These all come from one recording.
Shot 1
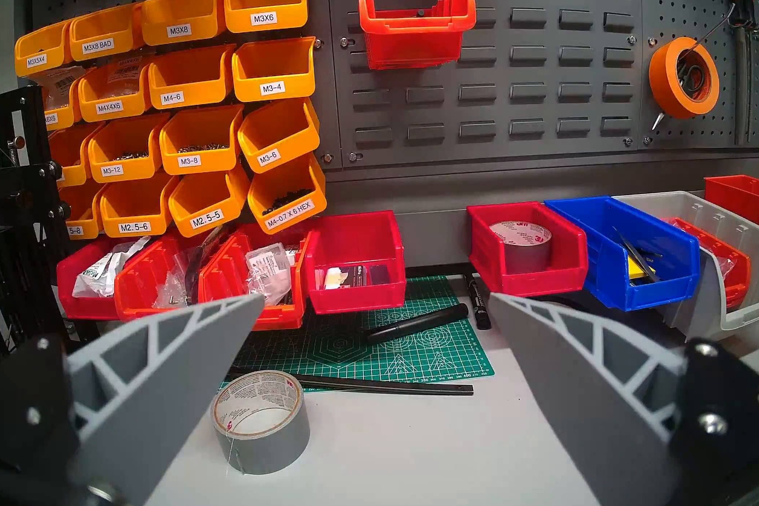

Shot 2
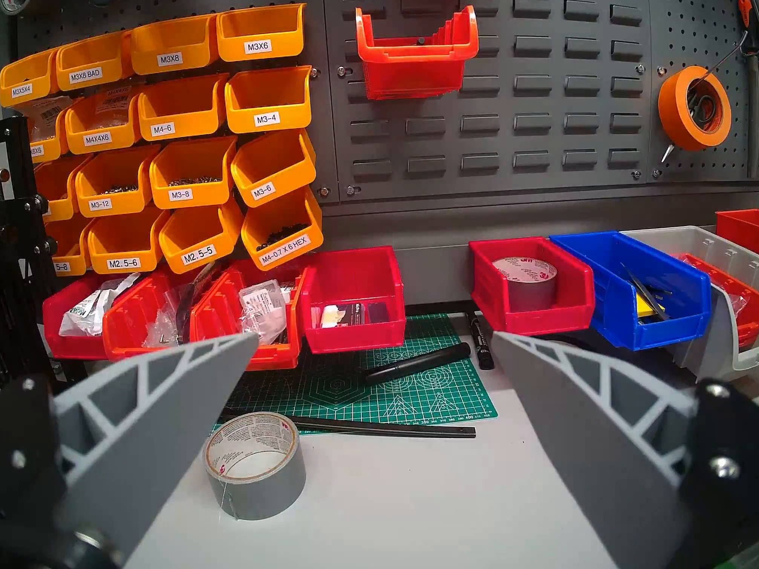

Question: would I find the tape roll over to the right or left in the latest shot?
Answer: left

